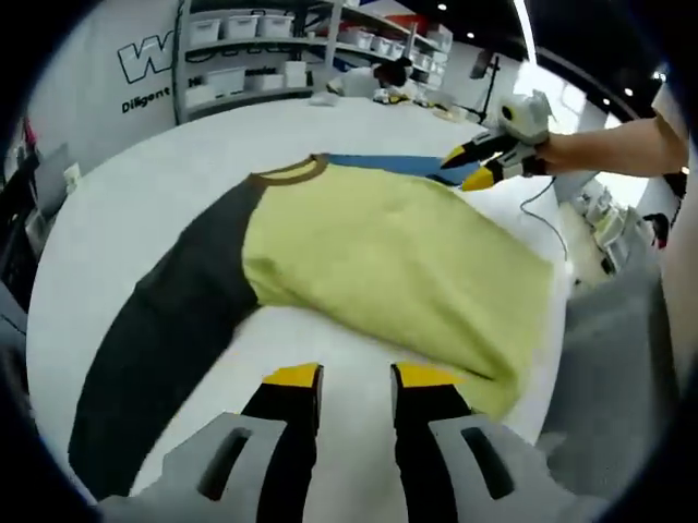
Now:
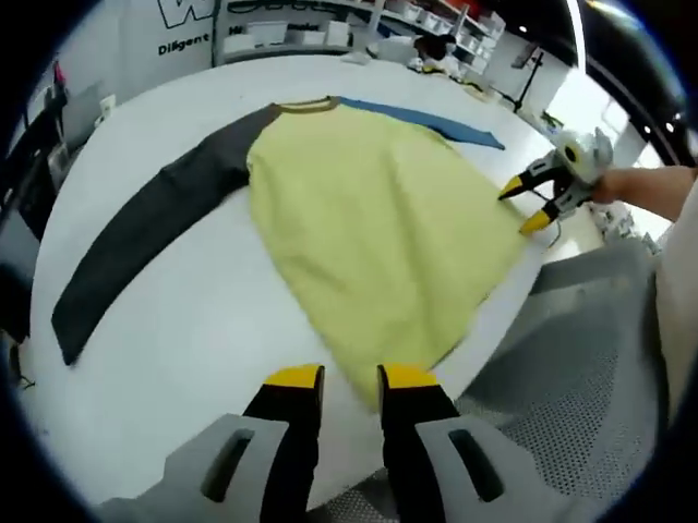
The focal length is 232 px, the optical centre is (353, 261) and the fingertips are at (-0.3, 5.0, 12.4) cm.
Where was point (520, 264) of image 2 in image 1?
[548, 304]
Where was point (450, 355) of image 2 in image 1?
[512, 413]
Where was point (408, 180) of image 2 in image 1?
[424, 244]
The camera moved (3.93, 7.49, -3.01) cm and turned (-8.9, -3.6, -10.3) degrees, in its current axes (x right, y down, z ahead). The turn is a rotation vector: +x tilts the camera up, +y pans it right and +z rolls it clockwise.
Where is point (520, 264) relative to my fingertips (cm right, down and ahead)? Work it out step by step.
Same point in image 1: (548, 304)
Lens distortion: too large to triangulate
Estimated depth: about 23.8 cm
Right of the camera: about 21.2 cm
Down from the camera: about 0.4 cm
From the fingertips = (right, down, depth) - fingertips = (21.2, 0.4, 23.8) - (-0.3, 5.0, 12.4) = (21.5, -4.6, 11.4) cm
Between the fingers? no
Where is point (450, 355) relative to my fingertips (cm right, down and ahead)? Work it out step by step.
Same point in image 1: (512, 413)
Lens distortion: too large to triangulate
Estimated depth: about 16.3 cm
Right of the camera: about 7.8 cm
Down from the camera: about 7.6 cm
From the fingertips = (right, down, depth) - fingertips = (7.8, 7.6, 16.3) - (-0.3, 5.0, 12.4) = (8.1, 2.6, 3.9) cm
Between the fingers? no
